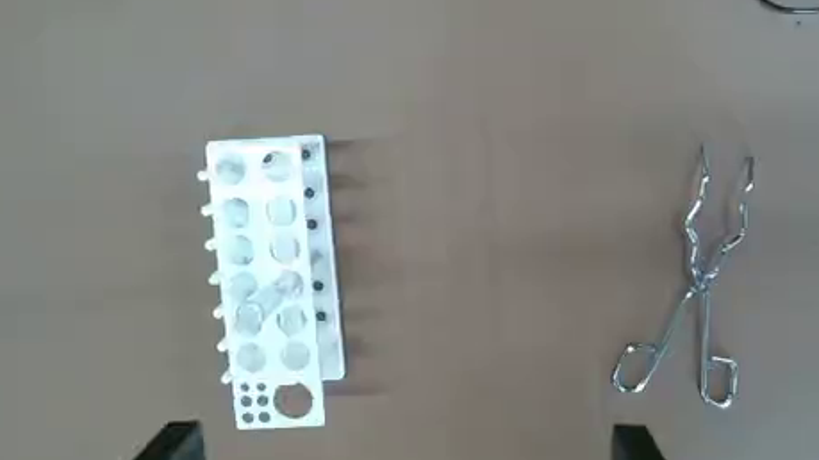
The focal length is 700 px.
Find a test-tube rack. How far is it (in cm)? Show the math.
Position in the image: (275, 279)
Edge pixels: (261, 137), (287, 427)
Size in pixels = √((287 - 261)² + (427 - 137)²) = 291 px
True size ≈ 22.5 cm
Depth = focal length × true size / size in pixels = 700 × 22.5 / 291 = 54.1 cm
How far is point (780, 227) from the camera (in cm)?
60.3
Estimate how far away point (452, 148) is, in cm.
59.7
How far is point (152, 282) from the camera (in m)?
0.621
